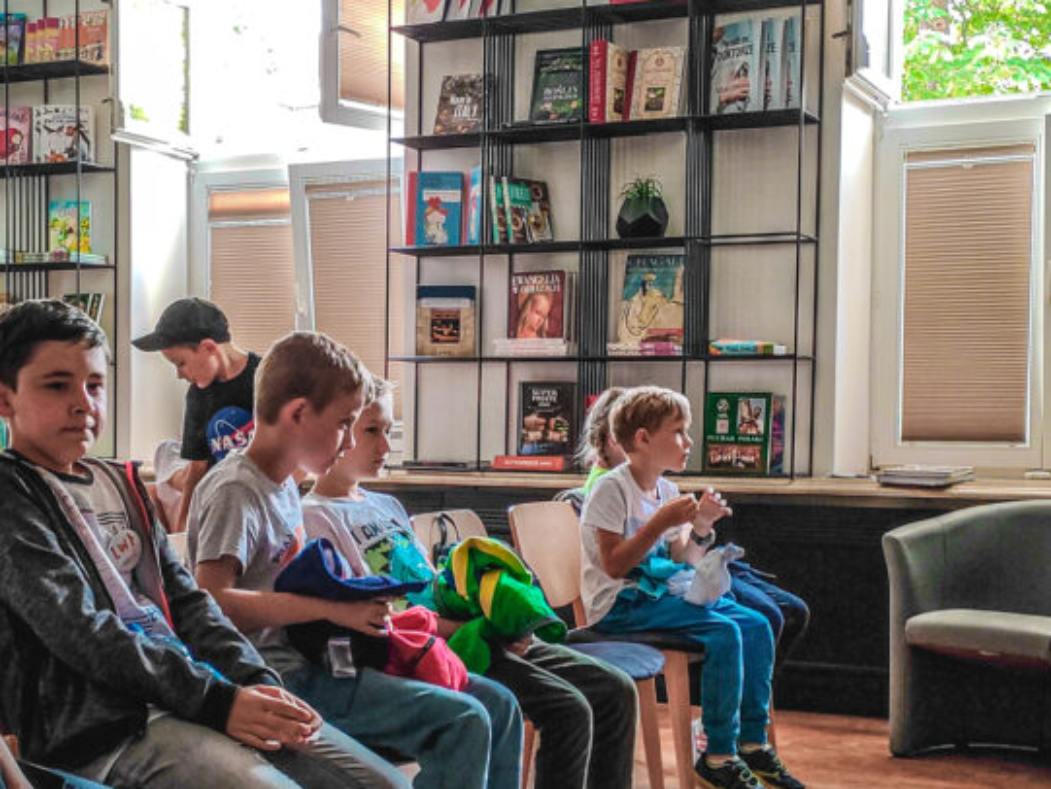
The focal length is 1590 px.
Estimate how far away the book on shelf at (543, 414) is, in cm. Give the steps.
Edge pixels: (547, 380), (547, 457)
Actual span ~ 28.6 cm
Span in pixels = 457 - 380 = 77 px
Distance = focal length * actual span / span in pixels = 1590 * 28.6 / 77 = 590.6 cm
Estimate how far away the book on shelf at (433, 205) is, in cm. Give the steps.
Edge pixels: (436, 171), (436, 248)
Actual span ~ 28.9 cm
Span in pixels = 248 - 171 = 77 px
Distance = focal length * actual span / span in pixels = 1590 * 28.9 / 77 = 596.8 cm
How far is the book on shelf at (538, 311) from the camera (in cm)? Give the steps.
Edge pixels: (538, 270), (538, 343)
Actual span ~ 27.2 cm
Span in pixels = 343 - 270 = 73 px
Distance = focal length * actual span / span in pixels = 1590 * 27.2 / 73 = 592.4 cm
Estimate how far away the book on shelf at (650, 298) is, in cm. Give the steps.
Edge pixels: (653, 253), (648, 355)
Actual span ~ 36.8 cm
Span in pixels = sqrt((653 - 648)**2 + (355 - 253)**2) = 102 px
Distance = focal length * actual span / span in pixels = 1590 * 36.8 / 102 = 573.6 cm
